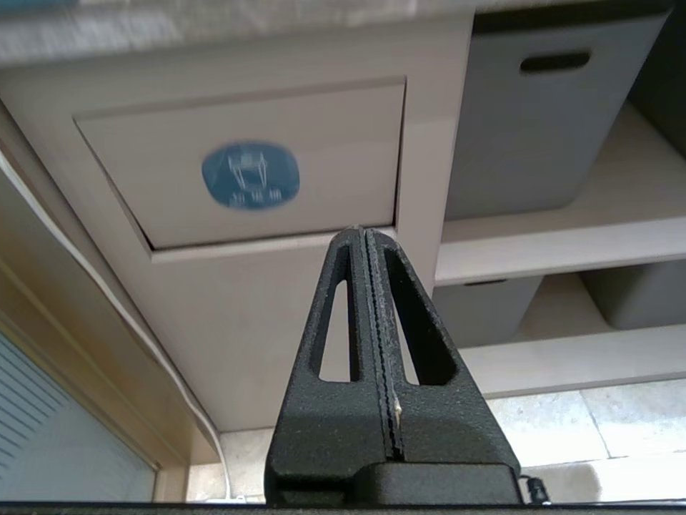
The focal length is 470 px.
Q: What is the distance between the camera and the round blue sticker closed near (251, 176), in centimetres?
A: 47 cm
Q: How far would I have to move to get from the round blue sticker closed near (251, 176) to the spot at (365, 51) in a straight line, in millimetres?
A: 166 mm
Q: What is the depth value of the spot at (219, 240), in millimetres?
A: 541 mm
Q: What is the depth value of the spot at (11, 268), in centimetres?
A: 43 cm
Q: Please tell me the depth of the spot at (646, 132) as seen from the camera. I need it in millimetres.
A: 847 mm
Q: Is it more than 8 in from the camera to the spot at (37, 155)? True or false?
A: true
